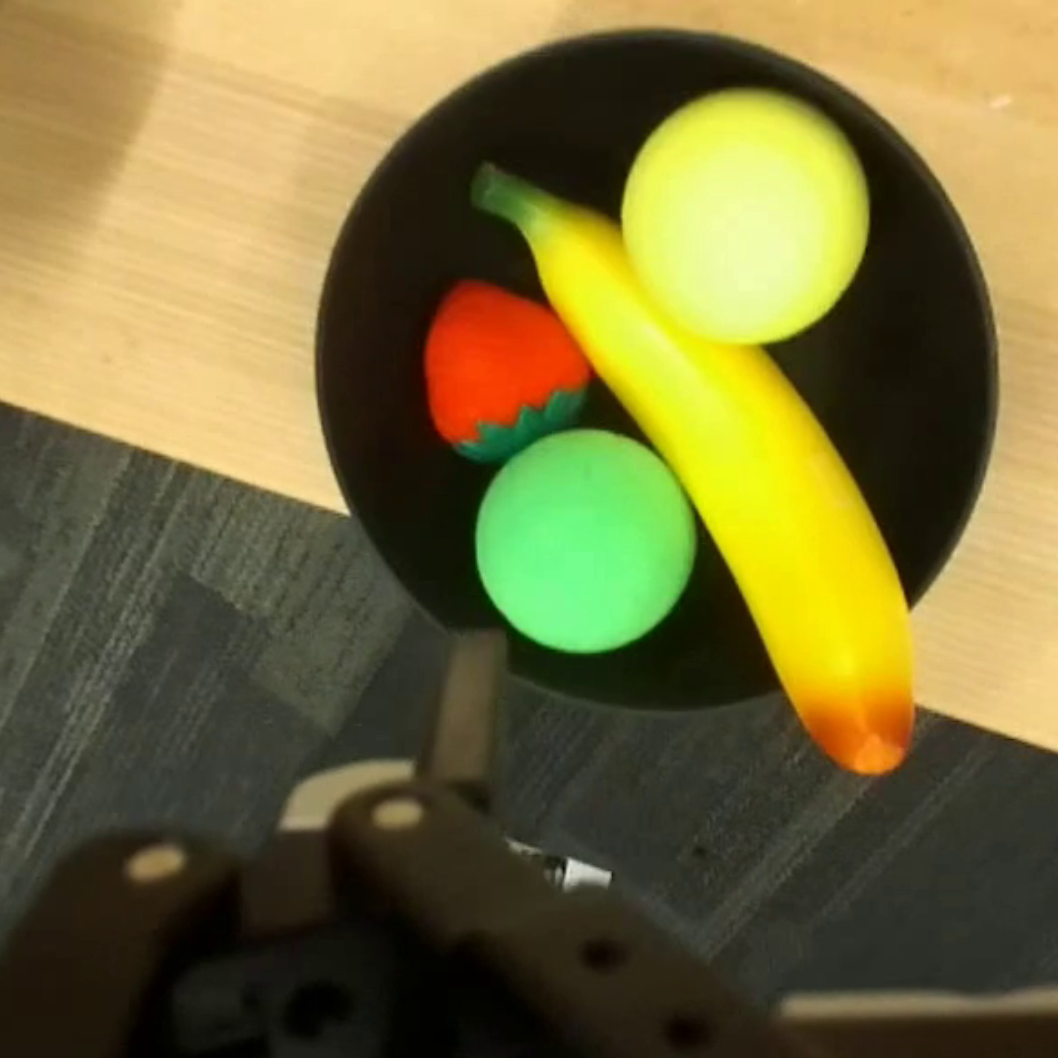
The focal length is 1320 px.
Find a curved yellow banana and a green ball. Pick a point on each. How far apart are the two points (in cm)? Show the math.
Curved yellow banana: pixel (723, 414), depth ≈ 32.6 cm
Green ball: pixel (587, 519), depth ≈ 34.6 cm
Difference across the image ≈ 4.2 cm
Depth difference = 34.6 - 32.6 = 2.0 cm
Distance = √(difference across the image² + depth difference²) = √(4.2² + 2.0²) = 4.7 cm
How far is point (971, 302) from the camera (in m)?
0.32
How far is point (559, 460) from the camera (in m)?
0.35
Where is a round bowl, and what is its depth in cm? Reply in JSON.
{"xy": [554, 115], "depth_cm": 34.1}
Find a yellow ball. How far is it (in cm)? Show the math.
Position in the image: (746, 211)
Opposite edges: (744, 89), (744, 342)
Apparent size = 342 - 89 = 253 px
Physical size ≈ 5.8 cm
Depth = focal length × physical size / apparent size = 1320 × 5.8 / 253 = 30.3 cm
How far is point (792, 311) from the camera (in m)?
0.32
